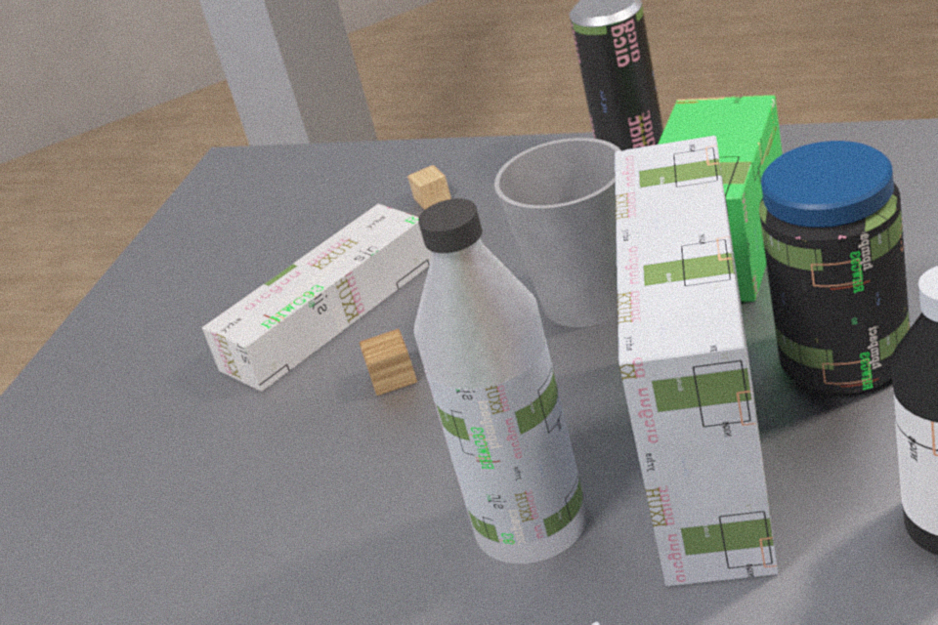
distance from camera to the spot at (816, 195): 32.5 inches
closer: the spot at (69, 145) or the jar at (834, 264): the jar at (834, 264)
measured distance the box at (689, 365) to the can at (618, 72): 17.1 inches
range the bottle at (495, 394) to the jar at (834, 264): 8.3 inches
